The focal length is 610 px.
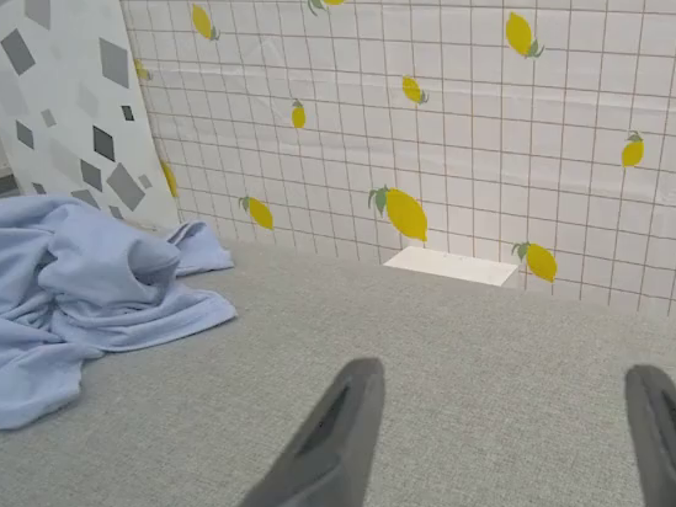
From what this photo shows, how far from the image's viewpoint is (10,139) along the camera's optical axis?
165.6 centimetres

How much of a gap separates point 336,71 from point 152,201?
0.593 m

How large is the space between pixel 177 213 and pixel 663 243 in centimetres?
100.3

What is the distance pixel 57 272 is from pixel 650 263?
0.782m

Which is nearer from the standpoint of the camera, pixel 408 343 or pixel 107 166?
pixel 408 343

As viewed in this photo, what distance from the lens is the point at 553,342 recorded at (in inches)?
15.00

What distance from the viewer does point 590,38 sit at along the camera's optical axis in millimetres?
808

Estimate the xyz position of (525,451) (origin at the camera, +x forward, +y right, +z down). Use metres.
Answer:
(0.287, 0.093, 0.099)

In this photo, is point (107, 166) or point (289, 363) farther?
point (107, 166)

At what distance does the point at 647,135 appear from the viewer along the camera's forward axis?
80.4 cm

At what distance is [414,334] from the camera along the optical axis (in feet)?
1.348

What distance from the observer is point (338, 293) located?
48.1 cm

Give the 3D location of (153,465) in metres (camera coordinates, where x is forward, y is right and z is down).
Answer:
(0.324, -0.092, 0.108)

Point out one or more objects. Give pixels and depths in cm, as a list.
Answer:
- lemon-print panel [506, 91]: 90.5 cm

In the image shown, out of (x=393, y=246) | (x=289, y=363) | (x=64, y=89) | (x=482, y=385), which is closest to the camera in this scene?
(x=482, y=385)

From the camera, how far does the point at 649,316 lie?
1.346ft

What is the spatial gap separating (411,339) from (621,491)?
0.590 ft

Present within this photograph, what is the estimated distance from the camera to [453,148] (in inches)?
38.97
